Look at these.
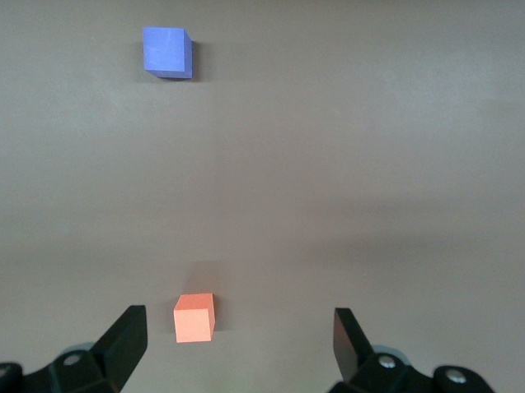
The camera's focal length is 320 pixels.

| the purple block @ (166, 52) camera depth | 467 mm. |
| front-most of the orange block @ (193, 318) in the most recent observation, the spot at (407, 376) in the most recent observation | The spot at (407, 376) in the most recent observation. |
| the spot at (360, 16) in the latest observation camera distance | 521 mm. |
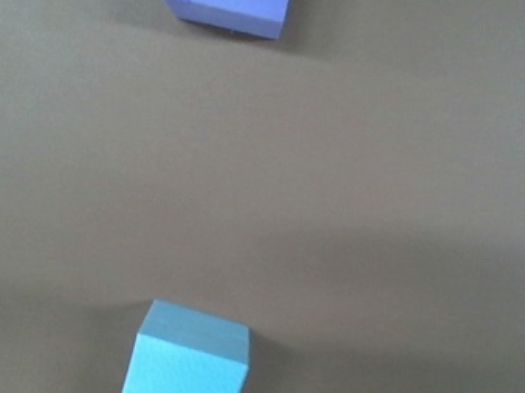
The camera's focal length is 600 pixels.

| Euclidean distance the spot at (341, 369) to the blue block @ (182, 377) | 113 mm. |
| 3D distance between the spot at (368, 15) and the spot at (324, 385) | 225 mm. |
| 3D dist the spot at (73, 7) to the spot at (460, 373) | 320 mm. |
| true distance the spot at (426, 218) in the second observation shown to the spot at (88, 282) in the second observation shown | 207 mm. |
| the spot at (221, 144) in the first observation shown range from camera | 554 mm. |
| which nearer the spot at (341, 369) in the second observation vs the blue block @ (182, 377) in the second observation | The blue block @ (182, 377) in the second observation. |
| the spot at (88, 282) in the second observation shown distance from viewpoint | 359 mm. |
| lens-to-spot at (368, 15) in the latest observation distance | 345 mm. |
